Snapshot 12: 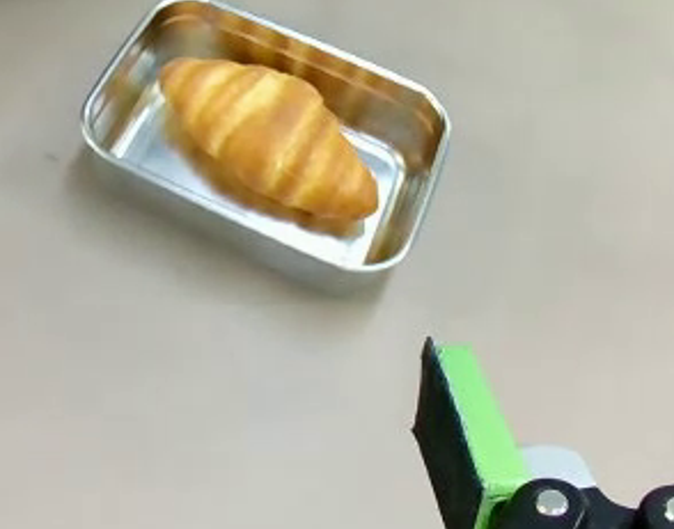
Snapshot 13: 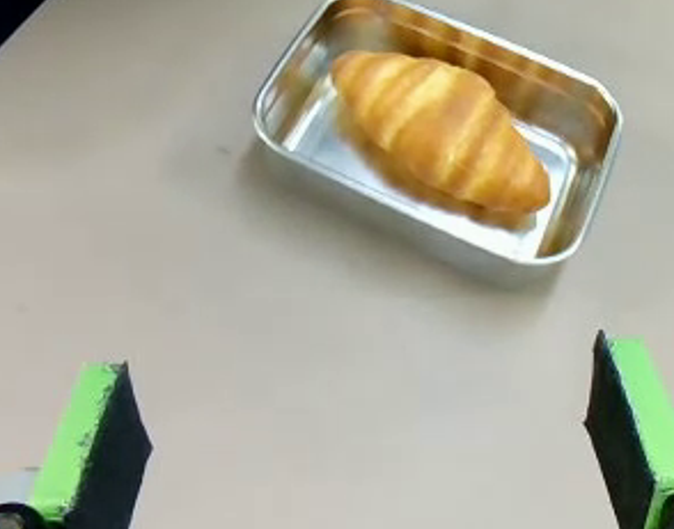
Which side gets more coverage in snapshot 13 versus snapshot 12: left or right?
left
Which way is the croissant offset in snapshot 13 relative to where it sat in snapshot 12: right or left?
right
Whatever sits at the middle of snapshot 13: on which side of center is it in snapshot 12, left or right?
left
